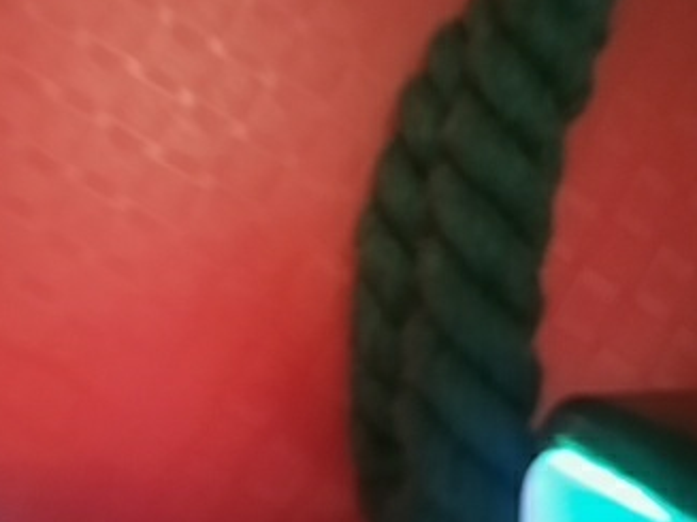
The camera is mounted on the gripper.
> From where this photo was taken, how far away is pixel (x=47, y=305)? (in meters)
0.102
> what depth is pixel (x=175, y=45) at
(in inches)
4.2
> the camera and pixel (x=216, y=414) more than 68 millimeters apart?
yes
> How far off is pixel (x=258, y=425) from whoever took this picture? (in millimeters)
106
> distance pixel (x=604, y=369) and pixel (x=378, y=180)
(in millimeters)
46
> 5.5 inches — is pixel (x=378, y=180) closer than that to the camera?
yes
